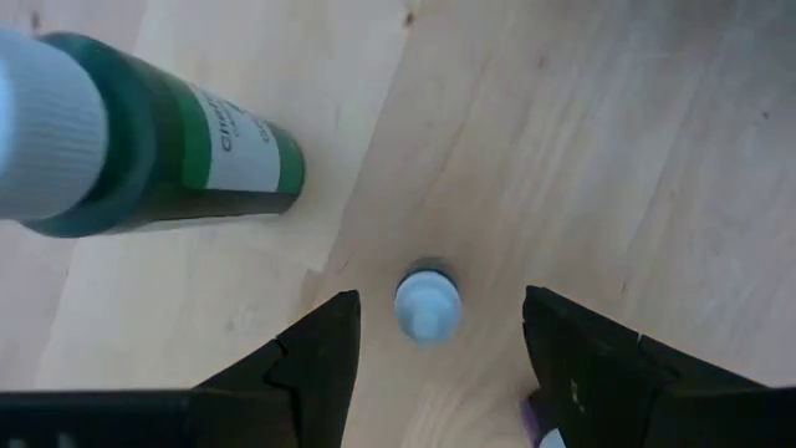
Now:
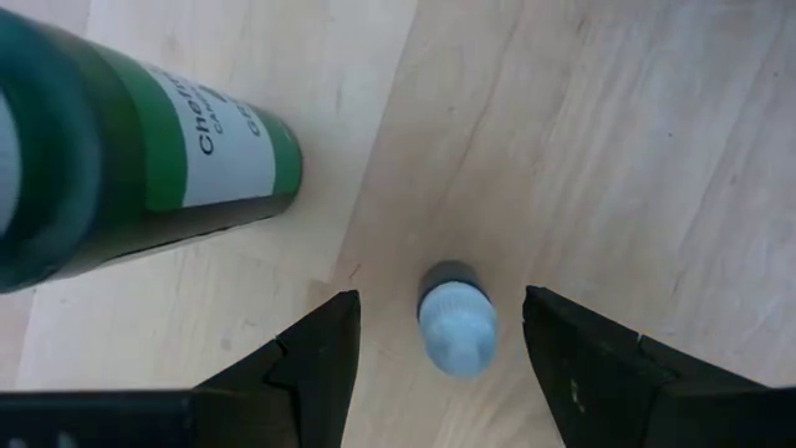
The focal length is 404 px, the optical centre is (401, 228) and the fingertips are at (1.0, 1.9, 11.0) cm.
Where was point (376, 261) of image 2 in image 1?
[364, 255]
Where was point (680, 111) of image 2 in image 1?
[624, 137]
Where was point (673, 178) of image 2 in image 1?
[620, 191]
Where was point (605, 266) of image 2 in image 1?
[563, 264]
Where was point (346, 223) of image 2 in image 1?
[339, 220]
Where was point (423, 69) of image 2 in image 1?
[409, 92]
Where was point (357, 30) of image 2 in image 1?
[354, 58]
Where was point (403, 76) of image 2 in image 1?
[392, 97]
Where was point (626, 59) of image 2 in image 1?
[578, 92]
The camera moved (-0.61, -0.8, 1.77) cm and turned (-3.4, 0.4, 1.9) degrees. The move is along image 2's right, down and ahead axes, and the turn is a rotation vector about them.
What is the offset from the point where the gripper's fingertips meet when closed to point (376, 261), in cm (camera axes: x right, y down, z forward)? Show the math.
In image 1: (364, 255)
Lens distortion: small
Corrected for the turn = (364, 255) rotated by (3.4, -0.4, -1.9) degrees = (362, 232)
Shift in y = 232 − 261 = -29 px
Pixels from centre = 232 − 228 = 4 px
Depth = (focal length × move down − pixels from centre × move ahead) / shift = (404 × (-0.8) − 4 × 1.77) / (-29) = (-323.2 − 7.08) / (-29) = -330.28 / (-29) = 11.4 cm
Right of the camera = (x − centre x) × depth / focal length = (376 − 401) × 11.4 / 404 = -0.7 cm
Down from the camera = (y − centre y) × depth / focal length = (261 − 228) × 11.4 / 404 = 0.9 cm
From the fingertips = (right, down, depth) − fingertips = (-0.7, 0.9, 11.4) − (1.0, 1.9, 11.0) = (-1.7, -1.0, 0.4) cm
Between the fingers? maybe
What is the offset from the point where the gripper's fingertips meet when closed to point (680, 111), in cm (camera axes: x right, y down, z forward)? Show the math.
In image 1: (624, 137)
Lens distortion: small
Corrected for the turn = (624, 137) rotated by (3.4, -0.4, -1.9) degrees = (620, 104)
Shift in x = 620 − 680 = -60 px
Pixels from centre = 620 − 401 = 219 px
Depth = (focal length × move right − pixels from centre × move ahead) / shift = (404 × (-0.61) − 219 × 1.77) / (-60) = (-246.44 − 387.63) / (-60) = -634.07 / (-60) = 10.6 cm
Right of the camera = (x − centre x) × depth / focal length = (680 − 401) × 10.6 / 404 = 7.3 cm
Down from the camera = (y − centre y) × depth / focal length = (111 − 228) × 10.6 / 404 = -3.1 cm
From the fingertips = (right, down, depth) − fingertips = (7.3, -3.1, 10.6) − (1.0, 1.9, 11.0) = (6.3, -5.0, -0.4) cm
Between the fingers? no
